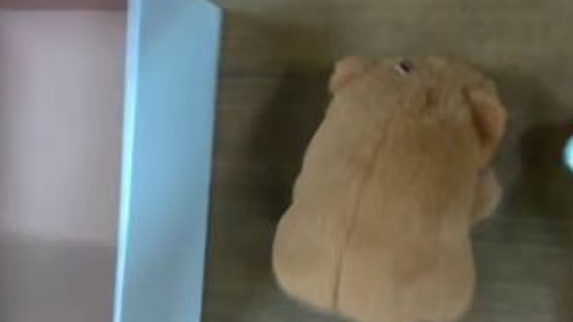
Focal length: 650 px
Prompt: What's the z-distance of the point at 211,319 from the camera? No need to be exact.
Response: 324 millimeters.

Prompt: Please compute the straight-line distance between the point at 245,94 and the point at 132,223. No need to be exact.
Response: 101 millimeters.

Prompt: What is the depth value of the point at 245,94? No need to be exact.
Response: 318 millimeters.

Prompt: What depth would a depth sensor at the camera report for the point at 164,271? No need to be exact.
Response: 276 millimeters.

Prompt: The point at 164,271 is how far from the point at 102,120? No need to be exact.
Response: 101 millimeters.

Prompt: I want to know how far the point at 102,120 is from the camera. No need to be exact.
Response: 335 millimeters.

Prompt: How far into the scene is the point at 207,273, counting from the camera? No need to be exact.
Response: 324 millimeters.

